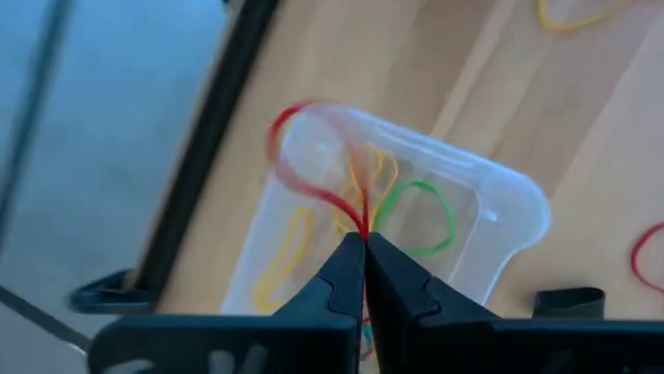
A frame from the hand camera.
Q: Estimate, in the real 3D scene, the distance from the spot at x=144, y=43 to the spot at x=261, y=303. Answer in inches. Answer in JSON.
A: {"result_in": 50.3}
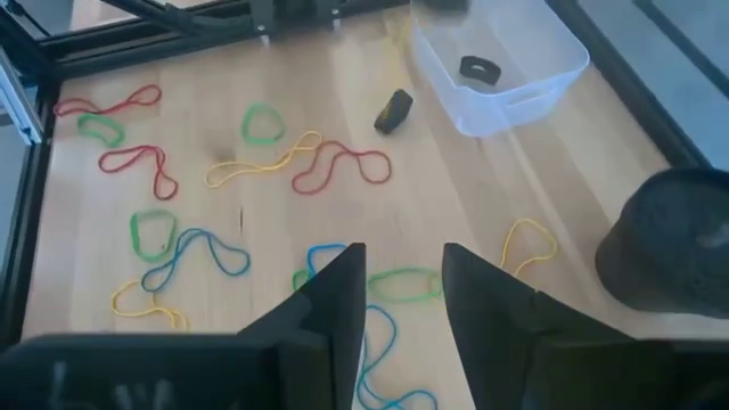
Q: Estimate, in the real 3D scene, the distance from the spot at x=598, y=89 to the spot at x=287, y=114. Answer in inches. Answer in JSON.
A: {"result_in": 15.6}
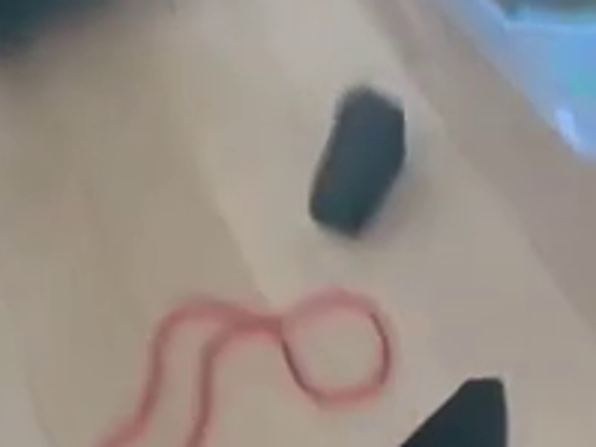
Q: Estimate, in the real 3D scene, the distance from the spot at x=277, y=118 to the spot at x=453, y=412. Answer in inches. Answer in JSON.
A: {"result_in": 13.4}
